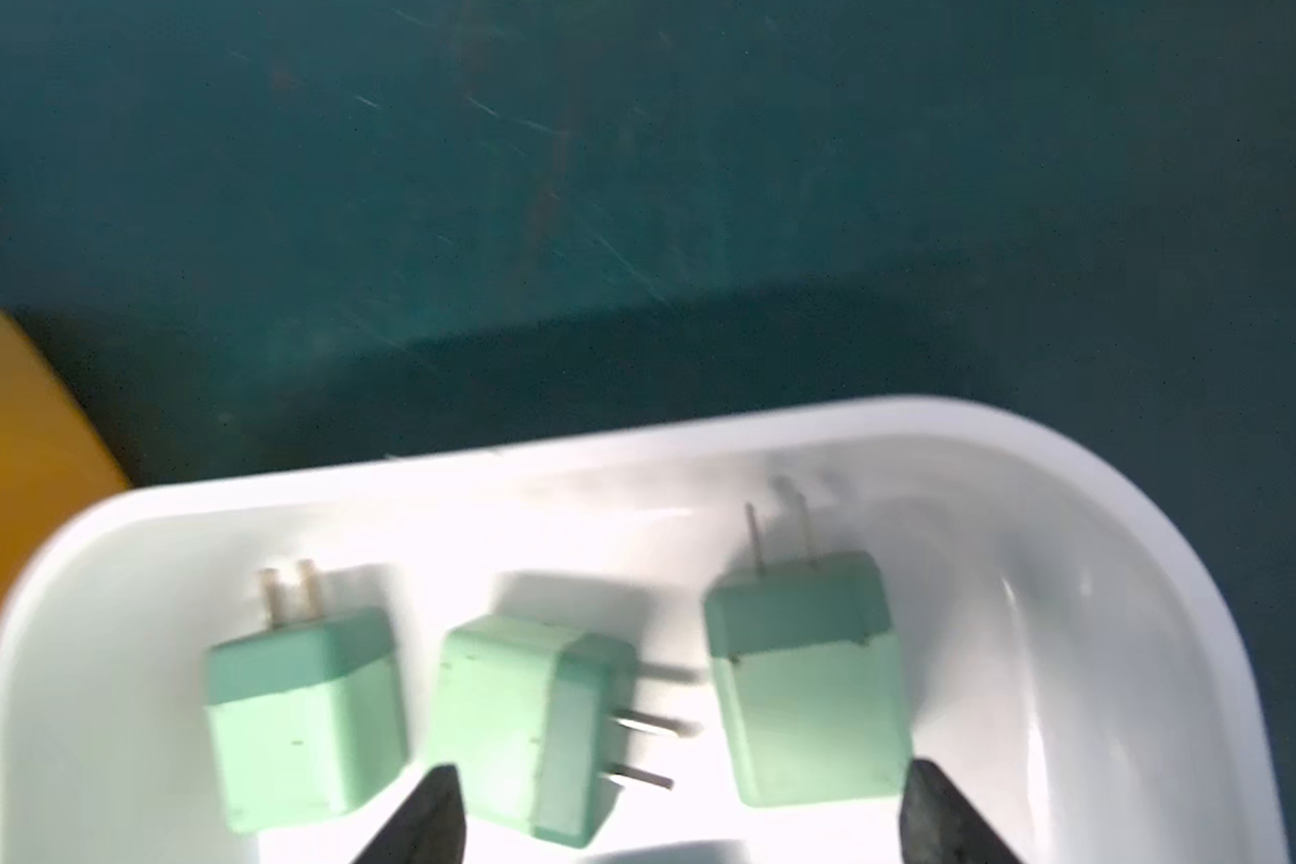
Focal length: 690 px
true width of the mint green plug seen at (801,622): 4.0 cm
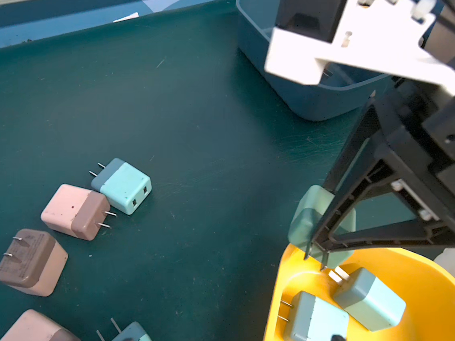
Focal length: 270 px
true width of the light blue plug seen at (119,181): 4.9 cm
